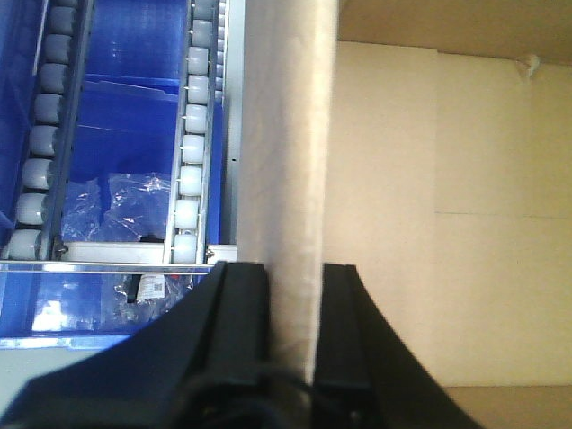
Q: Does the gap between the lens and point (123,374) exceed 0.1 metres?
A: No.
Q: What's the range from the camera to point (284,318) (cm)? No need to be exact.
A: Roughly 9 centimetres from the viewpoint.
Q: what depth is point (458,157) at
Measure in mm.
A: The depth is 347 millimetres.
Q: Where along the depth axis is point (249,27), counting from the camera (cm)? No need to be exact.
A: Somewhere near 17 centimetres.
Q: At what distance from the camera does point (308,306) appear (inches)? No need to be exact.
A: Its depth is about 4 inches.
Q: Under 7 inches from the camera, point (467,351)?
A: No.
